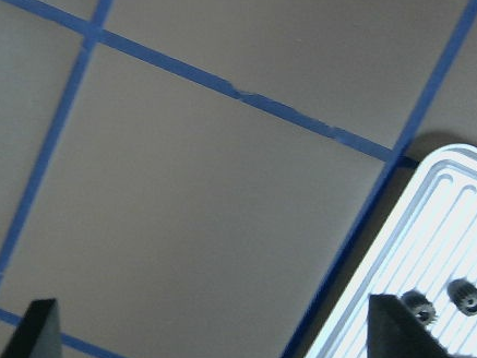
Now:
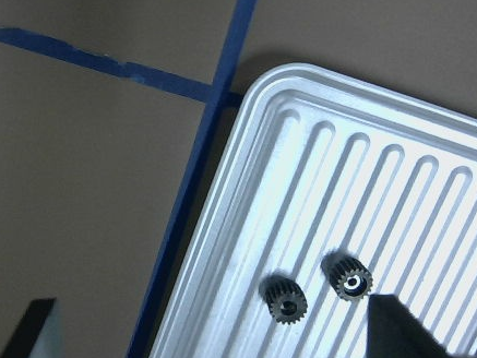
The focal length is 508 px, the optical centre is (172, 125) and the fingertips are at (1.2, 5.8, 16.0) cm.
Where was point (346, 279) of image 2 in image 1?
[467, 299]
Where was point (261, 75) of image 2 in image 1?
[435, 149]
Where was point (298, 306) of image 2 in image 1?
[430, 315]
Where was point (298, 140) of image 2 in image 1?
[449, 195]
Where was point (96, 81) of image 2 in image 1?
[309, 138]
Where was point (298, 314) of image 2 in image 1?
[429, 321]
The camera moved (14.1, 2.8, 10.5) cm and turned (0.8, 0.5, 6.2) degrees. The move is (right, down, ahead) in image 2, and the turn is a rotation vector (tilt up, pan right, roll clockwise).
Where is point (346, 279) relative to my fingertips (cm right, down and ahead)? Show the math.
Match in image 1: (467, 299)
Lens distortion: small
With the camera's turn undone = (467, 299) rotated by (-0.8, -0.5, -6.2) degrees = (480, 273)
Shift in x = 480 - 346 = 134 px
Pixels from centre = 480 - 172 = 308 px
Depth = (focal length · move right - pixels from centre · move ahead) / shift = (508 · 14.1 - 308 · 10.5) / 134 = (7162.8 - 3234) / 134 = 3928.8 / 134 = 29.3 cm
Right of the camera = (x - centre x) · depth / focal length = (346 - 172) · 29.3 / 508 = 10.0 cm
Down from the camera = (y - centre y) · depth / focal length = (279 - 125) · 29.3 / 508 = 8.9 cm
From the fingertips = (right, down, depth) - fingertips = (10.0, 8.9, 29.3) - (1.2, 5.8, 16.0) = (8.8, 3.1, 13.3) cm
Would closing now pinch that exact spot? no
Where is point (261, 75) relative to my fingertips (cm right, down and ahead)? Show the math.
Match in image 1: (435, 149)
Lens distortion: small
With the camera's turn undone = (435, 149) rotated by (-0.8, -0.5, -6.2) degrees = (431, 128)
Shift in x = 431 - 261 = 170 px
Pixels from centre = 431 - 172 = 259 px
Depth = (focal length · move right - pixels from centre · move ahead) / shift = (508 · 14.1 - 259 · 10.5) / 170 = (7162.8 - 2719.5) / 170 = 4443.3 / 170 = 26.1 cm
Right of the camera = (x - centre x) · depth / focal length = (261 - 172) · 26.1 / 508 = 4.6 cm
Down from the camera = (y - centre y) · depth / focal length = (75 - 125) · 26.1 / 508 = -2.6 cm
From the fingertips = (right, down, depth) - fingertips = (4.6, -2.6, 26.1) - (1.2, 5.8, 16.0) = (3.4, -8.4, 10.1) cm
Would closing now pinch that exact spot? no
